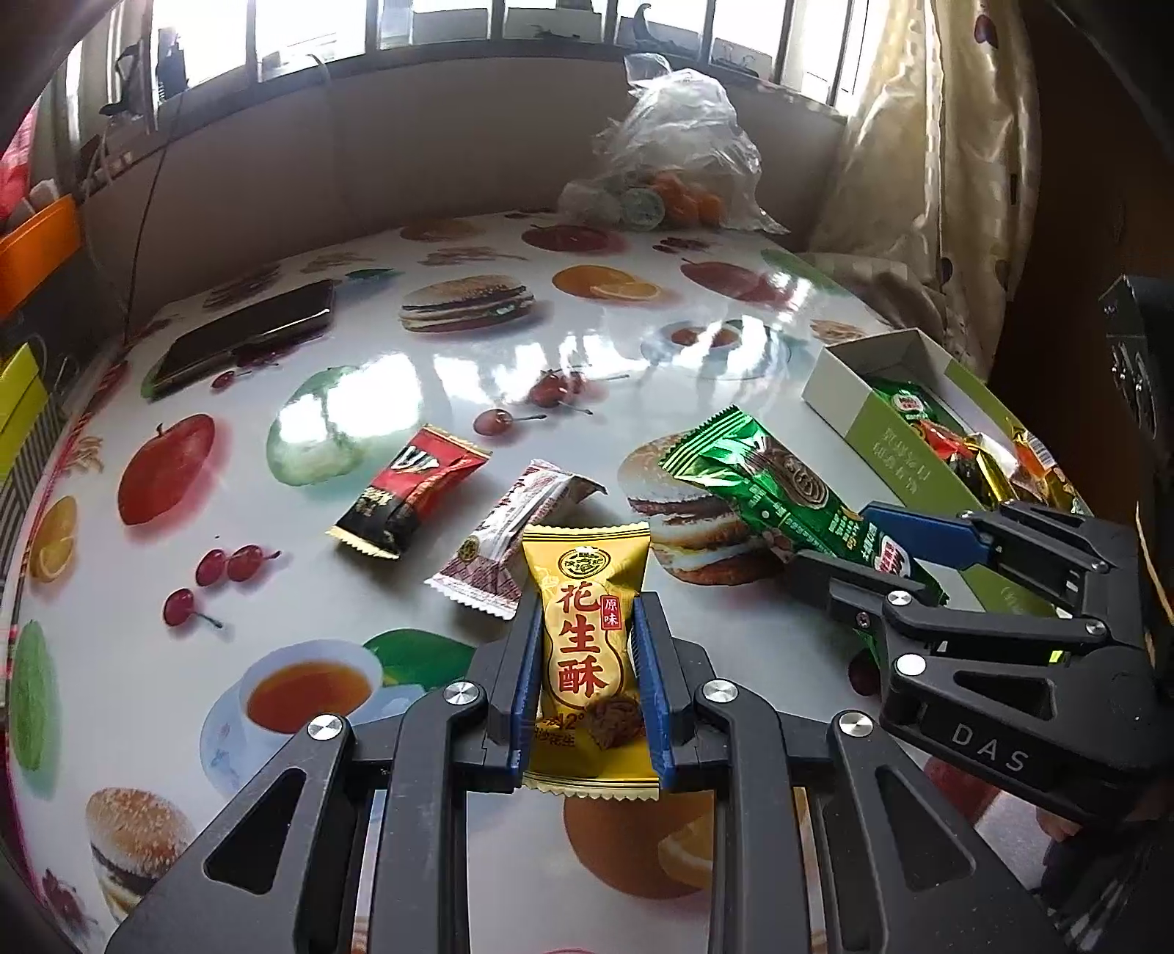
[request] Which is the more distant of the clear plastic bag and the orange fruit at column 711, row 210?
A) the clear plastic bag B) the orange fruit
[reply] B)
